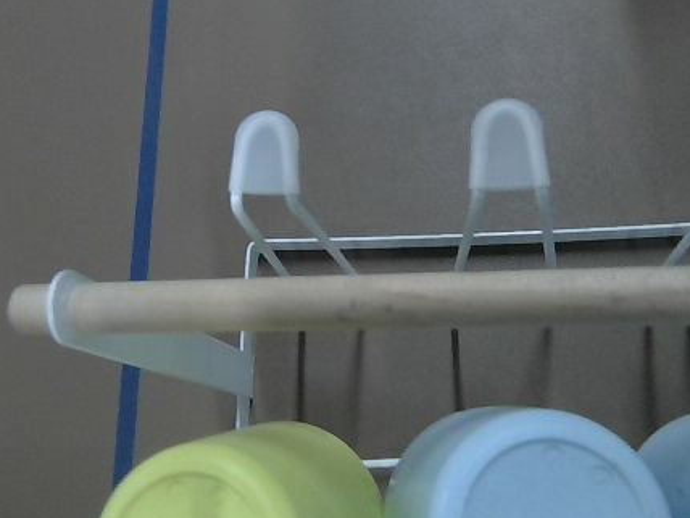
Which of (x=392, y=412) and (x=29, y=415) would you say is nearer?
(x=392, y=412)

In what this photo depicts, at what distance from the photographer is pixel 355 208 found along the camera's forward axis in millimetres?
372

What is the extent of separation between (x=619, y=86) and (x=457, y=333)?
0.15 meters

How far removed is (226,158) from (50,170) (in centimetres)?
10.3

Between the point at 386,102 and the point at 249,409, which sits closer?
the point at 249,409

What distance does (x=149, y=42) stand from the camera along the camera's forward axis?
0.42 m

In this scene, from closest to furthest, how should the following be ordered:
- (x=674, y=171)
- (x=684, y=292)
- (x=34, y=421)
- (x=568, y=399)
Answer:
(x=684, y=292) < (x=568, y=399) < (x=674, y=171) < (x=34, y=421)

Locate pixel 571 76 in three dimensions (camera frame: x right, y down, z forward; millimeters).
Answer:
(112, -90, 370)

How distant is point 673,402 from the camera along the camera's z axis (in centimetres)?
32.0

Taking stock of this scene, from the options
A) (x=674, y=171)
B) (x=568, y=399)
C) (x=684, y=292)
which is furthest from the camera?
(x=674, y=171)

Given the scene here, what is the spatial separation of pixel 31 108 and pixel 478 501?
35.8 cm

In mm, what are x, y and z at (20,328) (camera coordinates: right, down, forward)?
(-86, 18, 196)

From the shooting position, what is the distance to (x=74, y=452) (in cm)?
36.6

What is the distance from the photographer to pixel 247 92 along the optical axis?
40.2 cm

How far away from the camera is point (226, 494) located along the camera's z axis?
0.18 meters

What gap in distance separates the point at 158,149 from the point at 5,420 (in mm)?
161

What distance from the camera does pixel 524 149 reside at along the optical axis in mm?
197

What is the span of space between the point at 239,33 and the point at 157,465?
283 mm

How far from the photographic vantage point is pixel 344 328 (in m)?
0.18

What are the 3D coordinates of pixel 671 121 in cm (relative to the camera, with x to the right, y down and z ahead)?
(15.5, -6.5, 35.5)

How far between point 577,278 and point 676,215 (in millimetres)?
202

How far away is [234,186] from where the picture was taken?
0.698ft

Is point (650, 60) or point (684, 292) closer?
point (684, 292)
